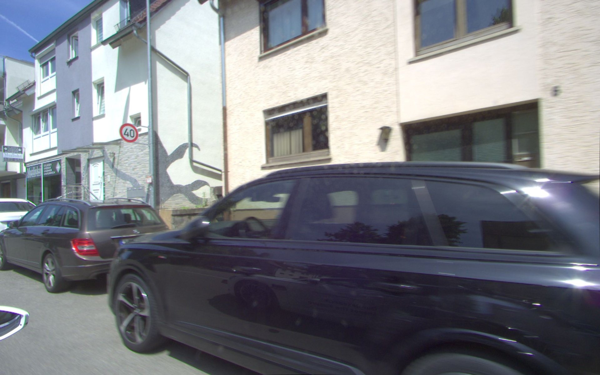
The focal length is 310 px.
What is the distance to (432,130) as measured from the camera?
5.54 m

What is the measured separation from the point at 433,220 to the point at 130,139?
1011 centimetres

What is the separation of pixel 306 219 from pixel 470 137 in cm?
426

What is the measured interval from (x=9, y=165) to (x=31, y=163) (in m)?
4.23

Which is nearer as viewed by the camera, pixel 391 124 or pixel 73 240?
pixel 73 240

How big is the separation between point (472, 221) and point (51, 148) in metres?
18.8

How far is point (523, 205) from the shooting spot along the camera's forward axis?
59.5 inches

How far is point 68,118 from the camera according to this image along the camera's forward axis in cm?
1407

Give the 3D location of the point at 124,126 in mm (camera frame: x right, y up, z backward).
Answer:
(-6624, 2417, -11534)

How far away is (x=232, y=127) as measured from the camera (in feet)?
28.1

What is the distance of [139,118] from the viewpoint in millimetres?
11551

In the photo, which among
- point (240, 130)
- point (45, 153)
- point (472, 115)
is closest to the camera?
point (472, 115)

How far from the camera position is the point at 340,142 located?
21.3ft

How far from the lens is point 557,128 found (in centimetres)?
437

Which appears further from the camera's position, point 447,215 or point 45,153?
point 45,153

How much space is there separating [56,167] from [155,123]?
8054 millimetres

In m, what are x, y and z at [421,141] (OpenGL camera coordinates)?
(2.30, 0.94, -5.82)

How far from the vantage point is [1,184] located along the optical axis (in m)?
21.7

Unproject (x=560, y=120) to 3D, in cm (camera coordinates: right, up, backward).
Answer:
(369, 99, -435)

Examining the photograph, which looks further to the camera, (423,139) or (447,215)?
(423,139)

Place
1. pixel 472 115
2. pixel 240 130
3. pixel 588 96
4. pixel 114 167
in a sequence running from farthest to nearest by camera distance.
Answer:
pixel 114 167, pixel 240 130, pixel 472 115, pixel 588 96

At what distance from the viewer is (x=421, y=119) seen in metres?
5.47

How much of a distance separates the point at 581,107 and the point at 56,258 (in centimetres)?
796
